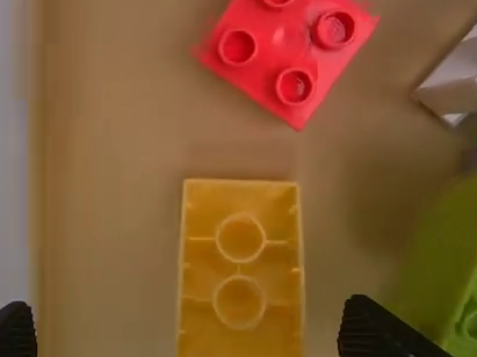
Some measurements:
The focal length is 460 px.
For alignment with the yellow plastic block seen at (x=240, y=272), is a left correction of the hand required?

No.

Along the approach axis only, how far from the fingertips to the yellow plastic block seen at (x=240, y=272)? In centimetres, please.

About 2.7 cm, forward only.

